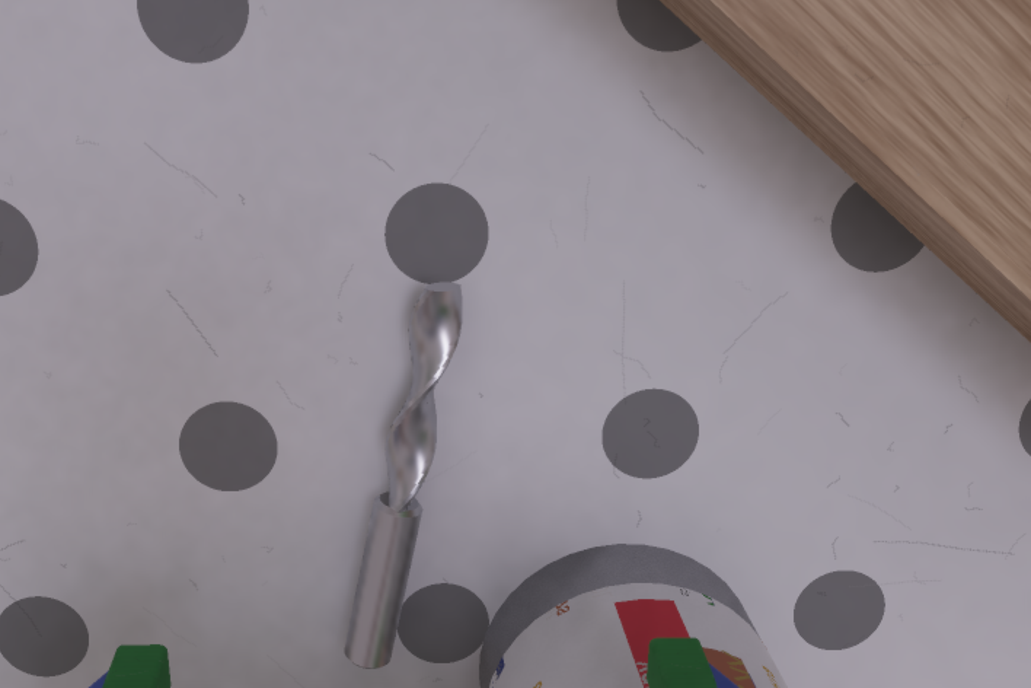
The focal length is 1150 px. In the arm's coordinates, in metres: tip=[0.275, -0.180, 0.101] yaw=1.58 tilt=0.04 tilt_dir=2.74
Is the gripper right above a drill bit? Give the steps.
Drill bit: pixel (405, 481)
Spot straight below the gripper: (403, 512)
Error right in the picture ≈ 0.000 m
Error up in the picture ≈ 0.006 m
Picture right, in the arm's axes = (cos(yaw), sin(yaw)) = (cos(1.58), sin(1.58)) = (-0.009, 1.000)
Picture up, in the arm's axes = (-sin(yaw), cos(yaw)) = (-1.000, -0.009)
Move = error right · picture right + error up · picture up = 0.000 · (-0.009, 1.000) + 0.006 · (-1.000, -0.009) = (-0.006, 0.000) m
Goal = tip + move = (0.275, -0.180) + (-0.006, 0.000) = (0.269, -0.180) m
Distance to move = √((-0.006)² + 0.000²) = 0.006 m
Lined up (within 0.02 m)? 0.006 < 0.02, so yes
